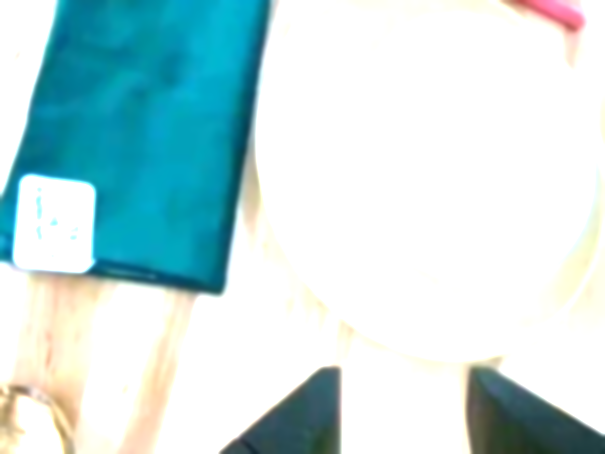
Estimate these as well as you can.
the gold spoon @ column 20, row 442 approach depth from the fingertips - 14.1 cm
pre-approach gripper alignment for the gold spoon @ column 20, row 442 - left: 18.1 cm and down: 10.7 cm
